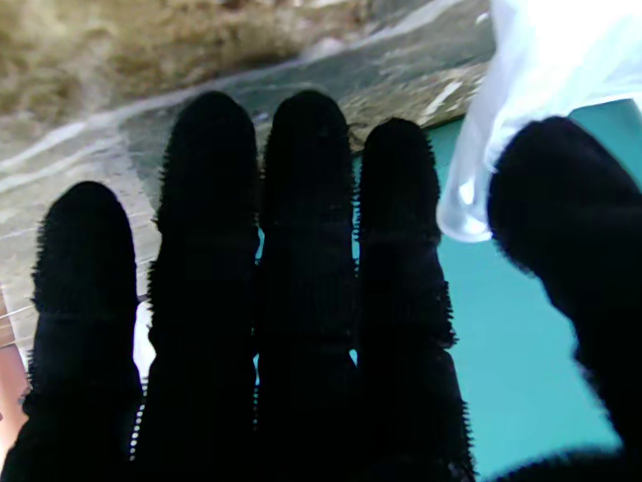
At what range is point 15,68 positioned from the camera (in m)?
0.06

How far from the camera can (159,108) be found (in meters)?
0.09

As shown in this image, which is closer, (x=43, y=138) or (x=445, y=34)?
(x=43, y=138)

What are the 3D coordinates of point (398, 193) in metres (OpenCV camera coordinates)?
(0.016, -0.010, 0.097)

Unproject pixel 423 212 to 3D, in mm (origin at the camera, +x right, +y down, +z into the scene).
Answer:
(22, -6, 98)

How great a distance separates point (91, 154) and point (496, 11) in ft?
0.31

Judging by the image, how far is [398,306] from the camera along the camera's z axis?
0.326 ft

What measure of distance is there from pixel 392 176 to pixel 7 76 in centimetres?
7.0

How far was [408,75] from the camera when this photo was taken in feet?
0.40

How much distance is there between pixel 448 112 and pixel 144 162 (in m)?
0.12

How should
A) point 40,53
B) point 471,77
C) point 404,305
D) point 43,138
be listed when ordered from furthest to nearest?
point 471,77, point 404,305, point 43,138, point 40,53

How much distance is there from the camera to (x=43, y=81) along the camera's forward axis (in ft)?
0.21

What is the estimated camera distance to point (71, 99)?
7.1 cm

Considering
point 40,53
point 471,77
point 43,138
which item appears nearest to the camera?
point 40,53

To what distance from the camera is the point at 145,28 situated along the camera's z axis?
62 mm

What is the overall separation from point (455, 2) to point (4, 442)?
55.5cm

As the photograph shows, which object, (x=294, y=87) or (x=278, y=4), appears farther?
(x=294, y=87)

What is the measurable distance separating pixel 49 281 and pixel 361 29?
3.07 inches

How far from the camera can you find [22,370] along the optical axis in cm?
46.0

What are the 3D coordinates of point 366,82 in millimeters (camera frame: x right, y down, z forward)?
(11, -40, 115)

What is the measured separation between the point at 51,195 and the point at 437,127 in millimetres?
145

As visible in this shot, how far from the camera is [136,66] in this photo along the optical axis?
0.07 meters

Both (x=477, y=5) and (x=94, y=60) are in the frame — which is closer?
(x=94, y=60)
